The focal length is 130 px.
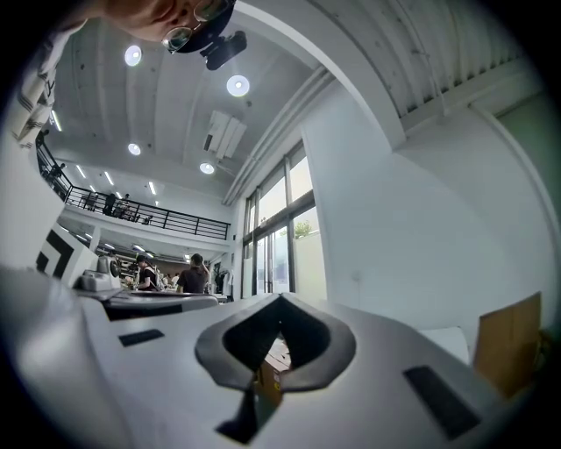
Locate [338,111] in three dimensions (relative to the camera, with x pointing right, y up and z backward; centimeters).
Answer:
(98.2, 194.5, -176.8)

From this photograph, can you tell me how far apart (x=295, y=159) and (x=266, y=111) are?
164.8 centimetres

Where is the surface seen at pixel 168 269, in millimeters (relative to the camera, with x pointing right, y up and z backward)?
(-6051, -2421, -5606)

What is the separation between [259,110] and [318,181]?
3018 mm

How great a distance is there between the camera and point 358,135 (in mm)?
1417

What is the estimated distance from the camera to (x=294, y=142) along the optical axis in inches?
124.28

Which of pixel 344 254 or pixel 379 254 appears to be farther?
pixel 344 254

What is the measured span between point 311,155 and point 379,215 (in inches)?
62.08

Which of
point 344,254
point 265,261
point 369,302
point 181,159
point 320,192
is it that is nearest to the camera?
point 369,302

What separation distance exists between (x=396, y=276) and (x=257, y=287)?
307.9cm

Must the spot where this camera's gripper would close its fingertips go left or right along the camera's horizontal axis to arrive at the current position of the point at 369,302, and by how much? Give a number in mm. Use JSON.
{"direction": "right", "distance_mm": 820}

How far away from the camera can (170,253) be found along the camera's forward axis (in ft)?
18.63

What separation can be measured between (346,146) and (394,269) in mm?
1599

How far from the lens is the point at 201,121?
310.8cm

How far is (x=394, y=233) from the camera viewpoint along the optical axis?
967mm

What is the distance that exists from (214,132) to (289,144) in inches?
81.64

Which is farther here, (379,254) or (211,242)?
(211,242)

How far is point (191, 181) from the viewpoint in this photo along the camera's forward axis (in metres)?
4.81

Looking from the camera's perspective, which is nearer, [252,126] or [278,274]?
[278,274]

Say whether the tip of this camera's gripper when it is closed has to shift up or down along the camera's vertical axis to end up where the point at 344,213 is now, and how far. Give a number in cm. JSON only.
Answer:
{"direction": "up", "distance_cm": 18.0}

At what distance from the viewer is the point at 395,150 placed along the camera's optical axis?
101.9 cm

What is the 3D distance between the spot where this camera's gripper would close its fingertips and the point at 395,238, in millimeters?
1323

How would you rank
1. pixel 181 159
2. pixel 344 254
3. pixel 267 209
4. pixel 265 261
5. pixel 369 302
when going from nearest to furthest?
pixel 369 302
pixel 344 254
pixel 265 261
pixel 267 209
pixel 181 159

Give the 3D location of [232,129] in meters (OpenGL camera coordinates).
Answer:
(-1.395, 2.707, -3.161)

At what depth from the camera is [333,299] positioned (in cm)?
128.1

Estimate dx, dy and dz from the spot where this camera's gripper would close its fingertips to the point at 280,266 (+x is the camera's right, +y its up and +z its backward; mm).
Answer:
(-29, -818, -2580)

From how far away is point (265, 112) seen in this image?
9.989 feet
